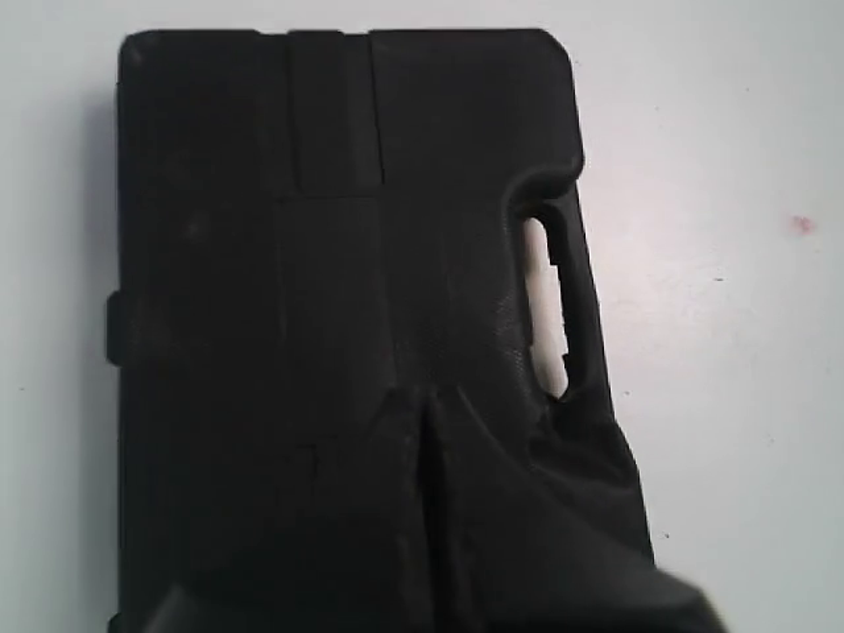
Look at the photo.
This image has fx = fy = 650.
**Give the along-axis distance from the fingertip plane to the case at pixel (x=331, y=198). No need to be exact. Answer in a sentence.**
Counting only the direction the gripper points, the case at pixel (x=331, y=198) is ahead of the jaw tips by 18 cm.

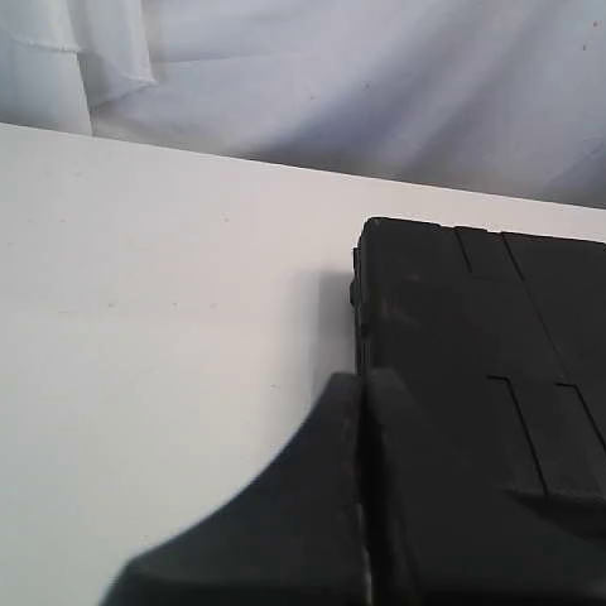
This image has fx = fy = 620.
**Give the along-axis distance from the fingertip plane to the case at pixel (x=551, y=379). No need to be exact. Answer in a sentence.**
Counting only the direction the gripper points, the case at pixel (x=551, y=379) is ahead of the jaw tips by 20 cm.

